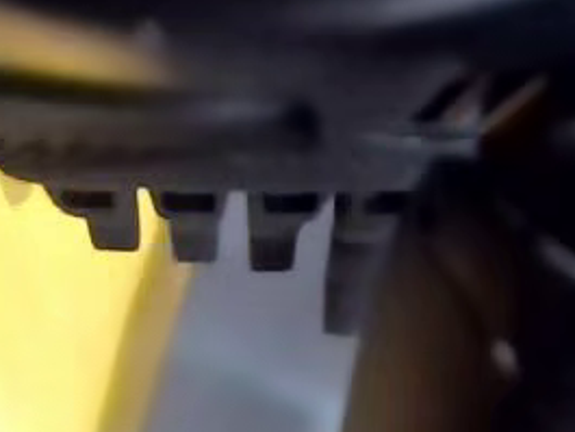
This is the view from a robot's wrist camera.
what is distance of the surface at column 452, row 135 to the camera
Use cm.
About 6.3 centimeters
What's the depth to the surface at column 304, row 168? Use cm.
About 7.4 centimeters
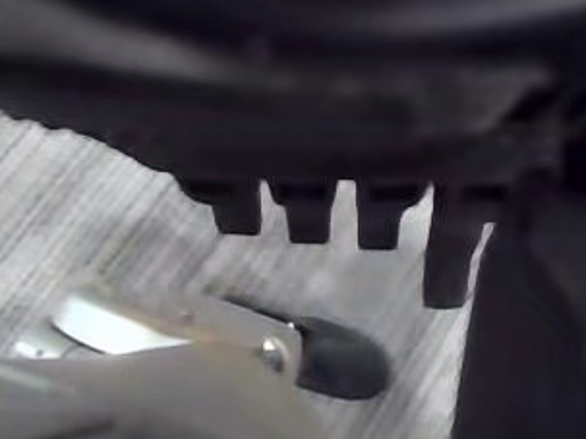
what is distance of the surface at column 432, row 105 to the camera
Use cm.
About 5.3 centimeters
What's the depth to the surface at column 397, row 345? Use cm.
About 58.5 centimeters
